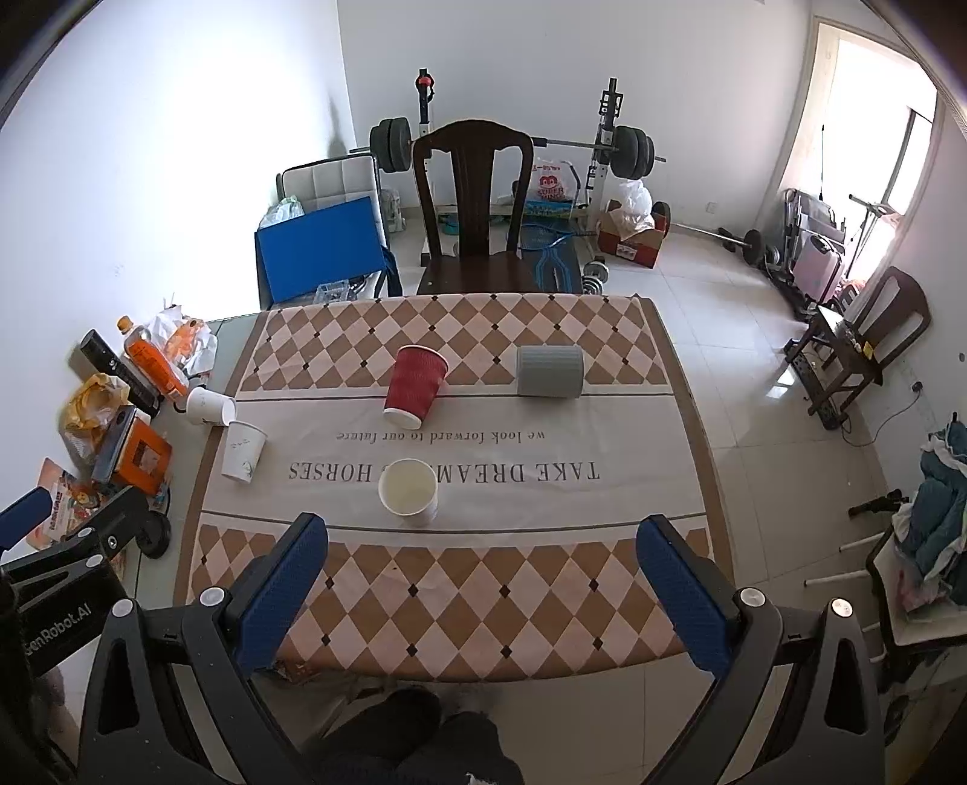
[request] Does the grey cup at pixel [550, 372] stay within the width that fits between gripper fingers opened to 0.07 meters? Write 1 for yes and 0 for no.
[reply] 0
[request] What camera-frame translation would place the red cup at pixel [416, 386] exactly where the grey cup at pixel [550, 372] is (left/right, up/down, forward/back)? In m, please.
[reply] Right: 0.198 meters, up: 0.022 meters, forward: 0.006 meters.
